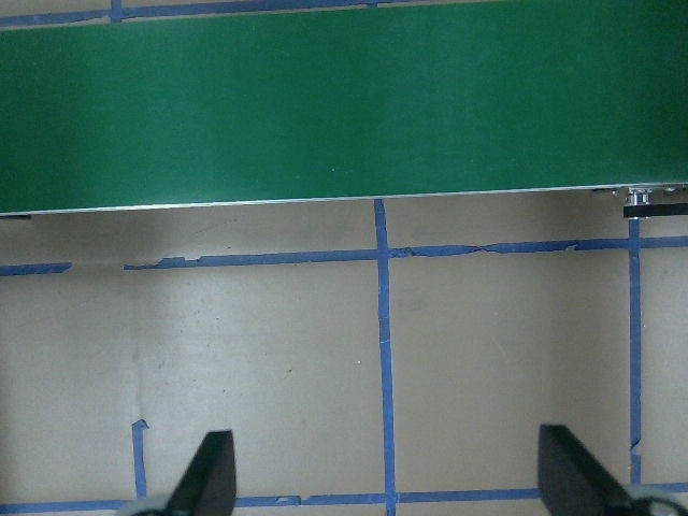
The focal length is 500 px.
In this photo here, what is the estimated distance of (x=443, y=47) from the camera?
39.7cm

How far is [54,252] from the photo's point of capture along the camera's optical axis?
48.6cm

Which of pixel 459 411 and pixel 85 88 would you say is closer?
pixel 85 88

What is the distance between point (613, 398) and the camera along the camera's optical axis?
482 mm

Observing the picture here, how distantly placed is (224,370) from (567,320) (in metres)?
0.34

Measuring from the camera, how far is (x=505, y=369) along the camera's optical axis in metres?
0.48

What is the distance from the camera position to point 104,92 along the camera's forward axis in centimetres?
40.6

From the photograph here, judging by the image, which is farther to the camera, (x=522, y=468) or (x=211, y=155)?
(x=522, y=468)

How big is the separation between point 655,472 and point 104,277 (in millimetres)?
573

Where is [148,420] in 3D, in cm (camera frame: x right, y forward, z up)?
(-19.9, 49.5, -16.3)

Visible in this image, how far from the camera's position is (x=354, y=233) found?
47.9cm

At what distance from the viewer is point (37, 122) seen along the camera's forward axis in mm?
409

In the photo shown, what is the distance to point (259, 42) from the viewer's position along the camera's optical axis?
401 mm

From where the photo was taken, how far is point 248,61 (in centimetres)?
40.2

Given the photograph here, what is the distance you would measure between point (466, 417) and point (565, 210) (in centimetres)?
22.2

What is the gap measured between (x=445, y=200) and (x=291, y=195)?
15.7 cm

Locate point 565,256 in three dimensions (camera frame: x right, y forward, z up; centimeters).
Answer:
(20.8, 47.5, 0.1)

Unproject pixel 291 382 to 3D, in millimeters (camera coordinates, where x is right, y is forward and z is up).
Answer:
(-56, 488, -123)

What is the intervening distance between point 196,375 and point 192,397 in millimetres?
22

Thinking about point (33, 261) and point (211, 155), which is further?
point (33, 261)

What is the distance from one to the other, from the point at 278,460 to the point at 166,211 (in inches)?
10.61
